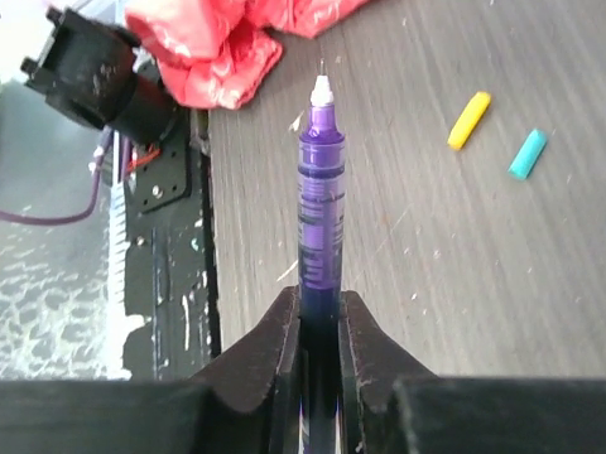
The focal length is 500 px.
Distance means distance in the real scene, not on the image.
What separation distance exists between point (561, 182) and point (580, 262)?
0.06 meters

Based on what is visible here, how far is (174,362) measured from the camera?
439 millimetres

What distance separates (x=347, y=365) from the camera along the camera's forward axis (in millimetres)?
87

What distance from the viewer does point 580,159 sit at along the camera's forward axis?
31.3cm

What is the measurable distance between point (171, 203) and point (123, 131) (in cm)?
8.7

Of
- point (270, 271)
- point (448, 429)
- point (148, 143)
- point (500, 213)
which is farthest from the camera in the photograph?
point (148, 143)

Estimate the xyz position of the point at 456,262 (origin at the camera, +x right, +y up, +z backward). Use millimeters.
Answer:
(105, -25, -335)

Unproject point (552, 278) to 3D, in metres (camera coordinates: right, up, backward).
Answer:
(0.156, -0.032, -0.300)

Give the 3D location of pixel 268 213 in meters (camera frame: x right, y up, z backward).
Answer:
(-0.030, 0.011, -0.438)

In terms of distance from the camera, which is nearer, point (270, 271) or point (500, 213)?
point (500, 213)

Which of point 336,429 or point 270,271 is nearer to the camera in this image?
point 336,429

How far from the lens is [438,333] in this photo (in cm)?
32.7

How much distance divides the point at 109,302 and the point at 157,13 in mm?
279

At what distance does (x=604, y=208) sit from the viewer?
0.972 ft

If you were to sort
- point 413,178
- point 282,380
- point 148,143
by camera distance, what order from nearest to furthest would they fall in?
point 282,380
point 413,178
point 148,143

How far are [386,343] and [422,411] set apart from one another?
2.55 inches

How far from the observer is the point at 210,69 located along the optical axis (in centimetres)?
48.7

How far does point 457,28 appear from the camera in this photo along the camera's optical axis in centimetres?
39.3

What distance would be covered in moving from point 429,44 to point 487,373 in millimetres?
261

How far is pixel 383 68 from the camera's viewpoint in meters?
0.42

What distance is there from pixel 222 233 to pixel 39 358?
0.857 ft

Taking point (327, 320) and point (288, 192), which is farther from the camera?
point (288, 192)

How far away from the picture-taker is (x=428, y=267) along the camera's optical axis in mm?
345
